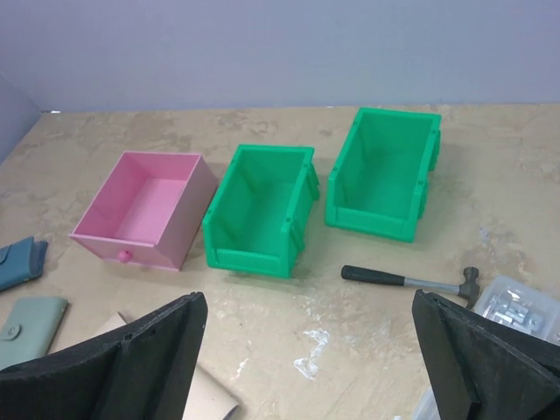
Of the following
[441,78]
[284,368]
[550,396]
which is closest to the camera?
[550,396]

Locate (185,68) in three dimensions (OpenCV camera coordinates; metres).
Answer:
(-0.176, -0.264, 0.730)

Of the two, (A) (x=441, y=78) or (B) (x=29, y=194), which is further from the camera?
(B) (x=29, y=194)

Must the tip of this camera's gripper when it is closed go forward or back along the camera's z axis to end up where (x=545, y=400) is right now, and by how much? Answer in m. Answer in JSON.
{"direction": "back", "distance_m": 0.086}

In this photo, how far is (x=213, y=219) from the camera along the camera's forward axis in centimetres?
51.7

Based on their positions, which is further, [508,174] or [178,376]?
[508,174]

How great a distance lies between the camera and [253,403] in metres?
0.439

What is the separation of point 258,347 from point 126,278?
0.246 meters

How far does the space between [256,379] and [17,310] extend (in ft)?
1.256

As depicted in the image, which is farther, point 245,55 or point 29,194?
point 29,194

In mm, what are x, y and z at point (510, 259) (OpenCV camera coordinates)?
(289, 62, 449)

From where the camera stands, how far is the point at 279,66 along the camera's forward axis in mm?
668

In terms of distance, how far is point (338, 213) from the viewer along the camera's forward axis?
0.507 m

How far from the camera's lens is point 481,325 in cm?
9.2

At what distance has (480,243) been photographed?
47.1 cm

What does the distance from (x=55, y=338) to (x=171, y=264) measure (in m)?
0.195

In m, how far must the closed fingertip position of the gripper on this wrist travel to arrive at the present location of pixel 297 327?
0.348

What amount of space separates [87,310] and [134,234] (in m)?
0.129

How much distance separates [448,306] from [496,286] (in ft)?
1.137

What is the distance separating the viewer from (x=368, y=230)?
493mm

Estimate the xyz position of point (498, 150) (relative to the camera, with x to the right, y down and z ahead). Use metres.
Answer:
(0.331, -0.091, 0.547)

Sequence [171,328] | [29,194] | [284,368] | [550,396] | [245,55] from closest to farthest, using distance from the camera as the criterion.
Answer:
1. [550,396]
2. [171,328]
3. [284,368]
4. [245,55]
5. [29,194]

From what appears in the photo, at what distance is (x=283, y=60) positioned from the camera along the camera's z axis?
2.155 feet

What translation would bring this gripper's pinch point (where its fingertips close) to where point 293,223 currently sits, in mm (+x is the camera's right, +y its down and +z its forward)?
(7, -20, 335)

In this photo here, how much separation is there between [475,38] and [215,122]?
476 millimetres

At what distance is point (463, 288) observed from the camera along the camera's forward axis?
1.419 feet

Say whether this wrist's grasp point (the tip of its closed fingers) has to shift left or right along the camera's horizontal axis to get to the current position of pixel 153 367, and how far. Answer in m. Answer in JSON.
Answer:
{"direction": "left", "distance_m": 0.044}
